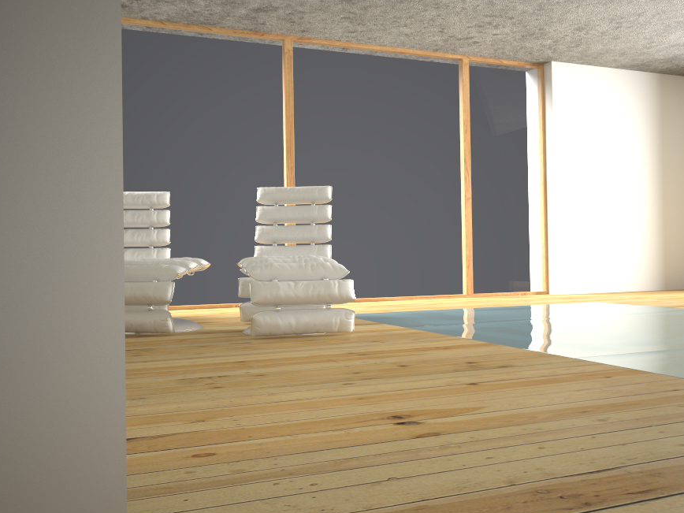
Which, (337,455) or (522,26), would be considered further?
(522,26)

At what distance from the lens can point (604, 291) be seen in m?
7.54

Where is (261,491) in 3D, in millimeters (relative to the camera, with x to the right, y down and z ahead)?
(-144, 420, 1255)

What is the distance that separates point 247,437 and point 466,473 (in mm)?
545

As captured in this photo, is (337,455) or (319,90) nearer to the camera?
(337,455)

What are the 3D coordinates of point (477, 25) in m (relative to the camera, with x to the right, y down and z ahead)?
(1.20, -2.04, 6.13)

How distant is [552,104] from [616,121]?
2.86ft

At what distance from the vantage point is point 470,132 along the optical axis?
7.06 m

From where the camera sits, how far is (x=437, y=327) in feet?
13.5

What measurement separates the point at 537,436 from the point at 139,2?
498cm

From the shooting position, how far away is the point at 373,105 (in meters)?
6.68

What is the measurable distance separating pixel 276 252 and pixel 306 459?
12.1 ft

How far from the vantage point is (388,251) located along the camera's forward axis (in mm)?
6723

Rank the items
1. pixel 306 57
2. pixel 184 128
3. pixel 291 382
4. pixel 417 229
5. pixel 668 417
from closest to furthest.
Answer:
1. pixel 668 417
2. pixel 291 382
3. pixel 184 128
4. pixel 306 57
5. pixel 417 229

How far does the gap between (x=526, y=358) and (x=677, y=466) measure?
145 cm

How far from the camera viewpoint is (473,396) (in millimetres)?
2066

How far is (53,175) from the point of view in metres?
0.50

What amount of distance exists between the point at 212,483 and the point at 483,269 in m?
6.07

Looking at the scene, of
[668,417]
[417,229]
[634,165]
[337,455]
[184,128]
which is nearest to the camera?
[337,455]

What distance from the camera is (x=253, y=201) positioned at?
6.22 metres

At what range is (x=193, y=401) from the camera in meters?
2.06

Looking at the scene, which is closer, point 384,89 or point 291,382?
point 291,382

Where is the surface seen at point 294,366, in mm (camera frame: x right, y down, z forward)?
(-185, 425, 2717)
